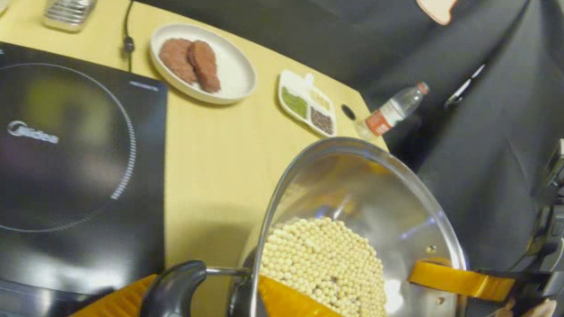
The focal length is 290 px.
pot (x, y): (361, 195)
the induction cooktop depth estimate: 0.18 metres
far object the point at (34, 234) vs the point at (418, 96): the point at (418, 96)
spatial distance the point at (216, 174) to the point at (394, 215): 0.24 metres
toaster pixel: no toaster in view
